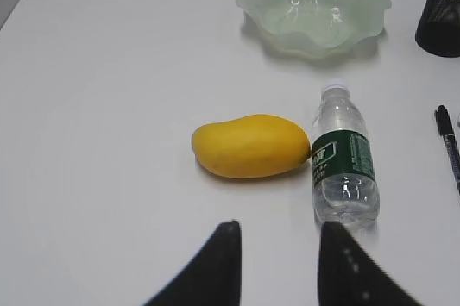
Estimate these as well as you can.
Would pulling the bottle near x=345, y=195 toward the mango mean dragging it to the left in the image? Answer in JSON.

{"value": "yes"}

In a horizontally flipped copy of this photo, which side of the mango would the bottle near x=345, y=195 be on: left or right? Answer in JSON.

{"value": "left"}

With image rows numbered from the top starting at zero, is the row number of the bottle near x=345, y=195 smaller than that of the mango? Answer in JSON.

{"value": "no"}

